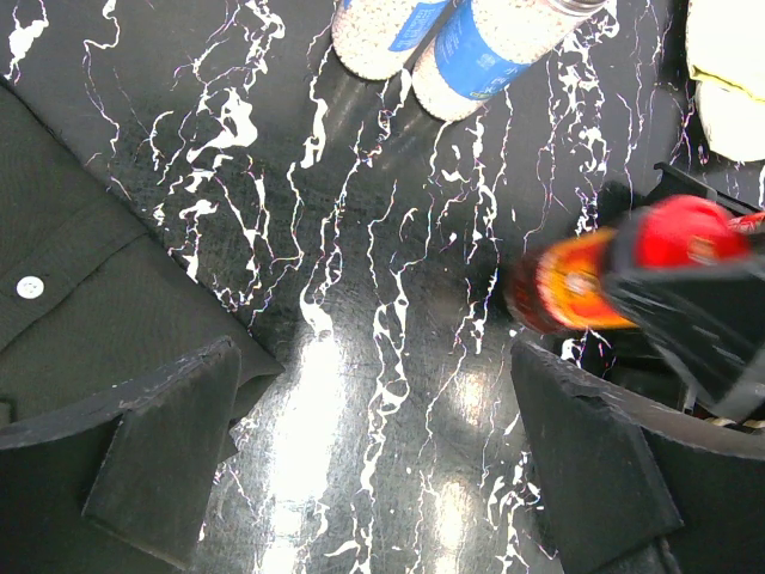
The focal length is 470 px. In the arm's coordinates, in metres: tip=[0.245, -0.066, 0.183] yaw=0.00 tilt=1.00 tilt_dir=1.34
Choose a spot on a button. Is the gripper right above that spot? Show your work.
Button: pixel (30, 287)
Spot straight below the gripper: (292, 342)
Gap right in the picture ~ -0.140 m
Gap up in the picture ~ 0.027 m
Picture right, in the arm's axes = (cos(yaw), sin(yaw)) = (cos(0.00), sin(0.00)) = (1.000, 0.000)
Picture up, in the arm's axes = (-sin(yaw), cos(yaw)) = (0.000, 1.000)
Move = gap right * picture right + gap up * picture up = -0.140 * (1.000, 0.000) + 0.027 * (0.000, 1.000) = (-0.140, 0.027) m
New position = tip + move = (0.245, -0.066) + (-0.140, 0.027) = (0.105, -0.039) m
Length of the move = sqrt((-0.140)**2 + 0.027**2) = 0.143 m
Lined up (within 0.02 m)? 0.143 >= 0.02, so no
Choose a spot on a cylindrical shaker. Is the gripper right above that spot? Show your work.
Cylindrical shaker: pixel (490, 41)
Spot straight below the gripper: (292, 342)
Gap right in the picture ~ 0.094 m
Gap up in the picture ~ 0.176 m
Picture right, in the arm's axes = (cos(yaw), sin(yaw)) = (cos(0.00), sin(0.00)) = (1.000, 0.000)
Picture up, in the arm's axes = (-sin(yaw), cos(yaw)) = (0.000, 1.000)
Move = gap right * picture right + gap up * picture up = 0.094 * (1.000, 0.000) + 0.176 * (0.000, 1.000) = (0.094, 0.176) m
New position = tip + move = (0.245, -0.066) + (0.094, 0.176) = (0.339, 0.110) m
Length of the move = sqrt(0.094**2 + 0.176**2) = 0.200 m
Lined up (within 0.02 m)? 0.200 >= 0.02, so no
